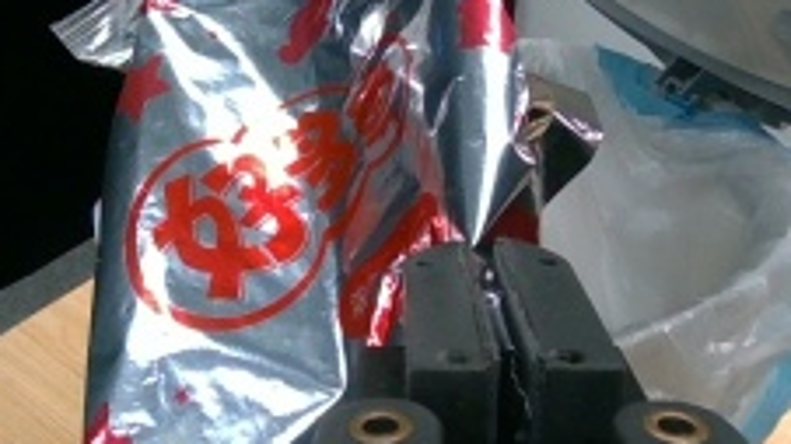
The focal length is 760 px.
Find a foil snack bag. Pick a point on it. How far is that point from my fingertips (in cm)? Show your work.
Where the fingertips would meet: at (474, 320), depth ≈ 11.2 cm
Foil snack bag: at (306, 40), depth ≈ 15.8 cm
Forward = object depth - fingertip depth = 15.8 - 11.2 = 4.6 cm
Right of the fingertips ≈ -3.1 cm
Down from the fingertips ≈ -5.5 cm
Straight-line distance = sqrt(forward^2 + right^2 + down^2) = sqrt(4.6^2 + (-3.1)^2 + (-5.5)^2) = 7.8 cm
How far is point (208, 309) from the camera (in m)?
0.128
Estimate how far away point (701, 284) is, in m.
0.263
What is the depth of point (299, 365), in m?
0.125
